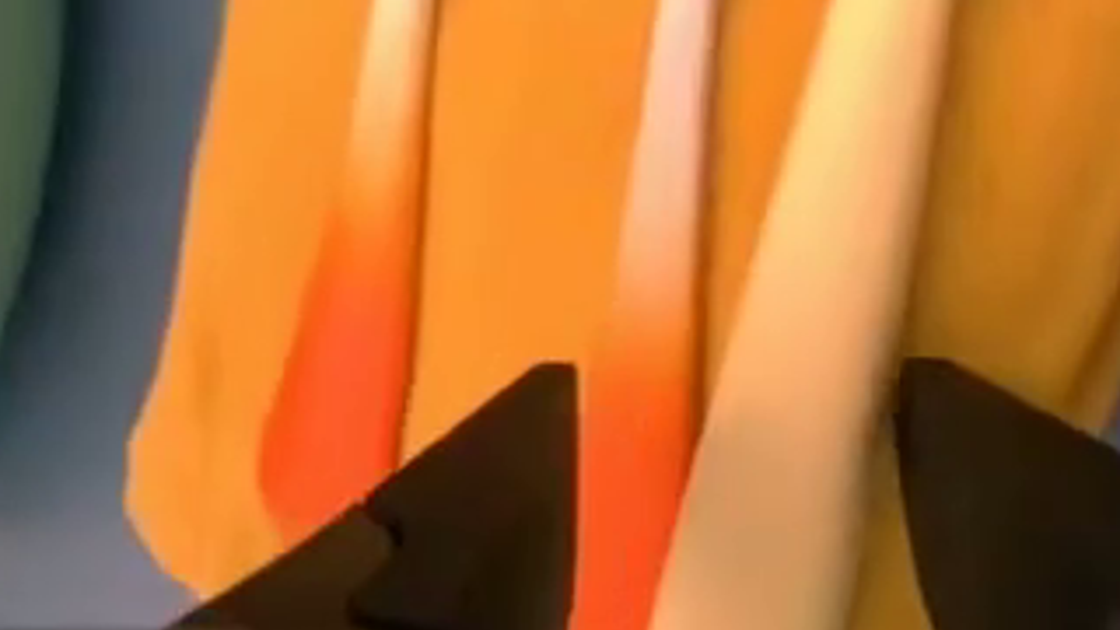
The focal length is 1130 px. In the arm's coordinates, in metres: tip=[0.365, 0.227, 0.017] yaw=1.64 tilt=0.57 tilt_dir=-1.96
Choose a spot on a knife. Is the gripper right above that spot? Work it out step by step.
Knife: at (848, 239)
Where the gripper would land: (734, 400)
Error right in the image: about 0.010 m
Error up in the image: about 0.016 m
Image right, in the arm's axes = (cos(yaw), sin(yaw)) = (cos(1.64), sin(1.64)) = (-0.069, 0.998)
Image up, in the arm's axes = (-sin(yaw), cos(yaw)) = (-0.998, -0.069)
Move = error right * image right + error up * image up = 0.010 * (-0.069, 0.998) + 0.016 * (-0.998, -0.069) = (-0.017, 0.009) m
Target = tip + move = (0.365, 0.227) + (-0.017, 0.009) = (0.348, 0.236) m
Length of the move = sqrt((-0.017)^2 + 0.009^2) = 0.019 m
Lined up (within 0.02 m)? 0.019 < 0.02, so yes
